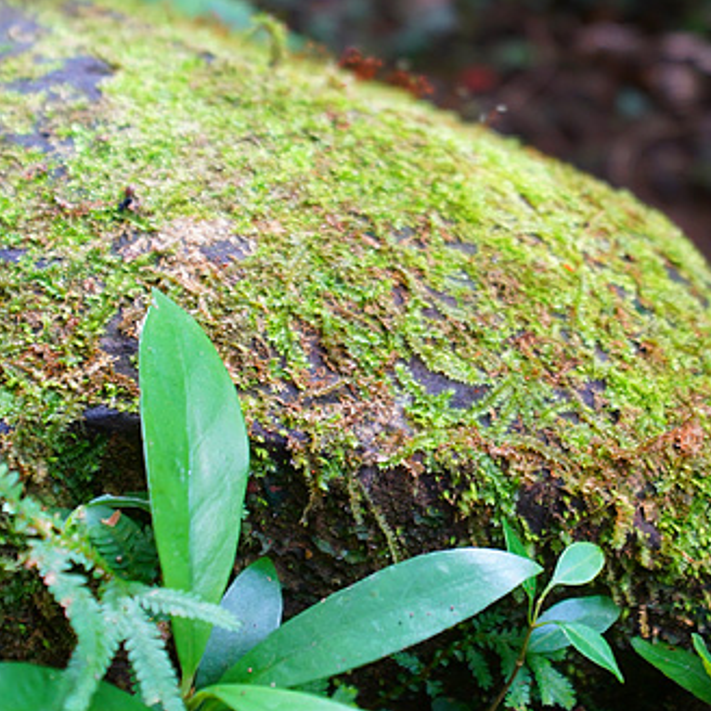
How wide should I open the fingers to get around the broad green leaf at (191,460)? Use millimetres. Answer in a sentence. It's about 17mm across.
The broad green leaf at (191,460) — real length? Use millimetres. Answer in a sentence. It comes to about 62mm.
